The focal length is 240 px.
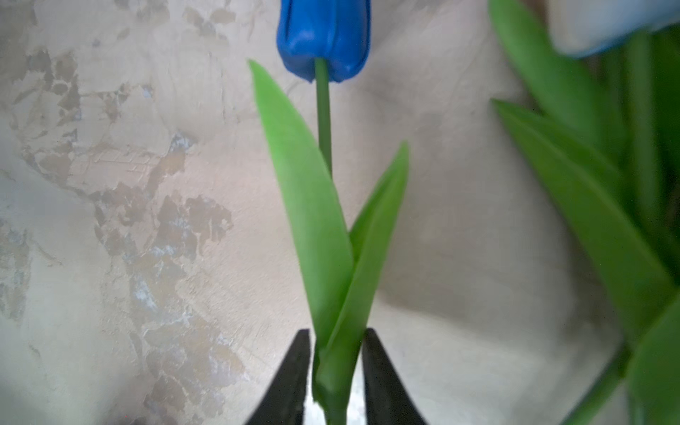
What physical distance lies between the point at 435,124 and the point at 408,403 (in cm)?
10.1

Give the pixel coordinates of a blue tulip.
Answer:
(323, 36)

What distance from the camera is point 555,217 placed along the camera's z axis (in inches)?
3.85

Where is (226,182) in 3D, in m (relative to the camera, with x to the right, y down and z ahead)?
(-0.067, -0.016, 0.147)

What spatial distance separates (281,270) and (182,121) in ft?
0.374

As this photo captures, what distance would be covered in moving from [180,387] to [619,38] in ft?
0.835

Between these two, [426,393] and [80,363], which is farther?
[80,363]

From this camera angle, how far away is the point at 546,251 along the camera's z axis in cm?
9.9

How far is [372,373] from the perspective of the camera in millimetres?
72

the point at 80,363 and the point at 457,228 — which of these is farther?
the point at 80,363

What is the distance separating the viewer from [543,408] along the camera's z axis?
0.325ft

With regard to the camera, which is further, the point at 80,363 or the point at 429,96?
the point at 80,363

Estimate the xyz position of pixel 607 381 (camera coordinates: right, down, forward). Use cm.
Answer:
(10.4, 6.2, 9.2)

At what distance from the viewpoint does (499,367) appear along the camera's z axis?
0.104 metres

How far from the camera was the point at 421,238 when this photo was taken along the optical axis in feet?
0.371

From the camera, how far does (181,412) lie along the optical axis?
15.7 cm

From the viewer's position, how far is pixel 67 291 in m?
0.194

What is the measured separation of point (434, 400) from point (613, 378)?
0.067 m
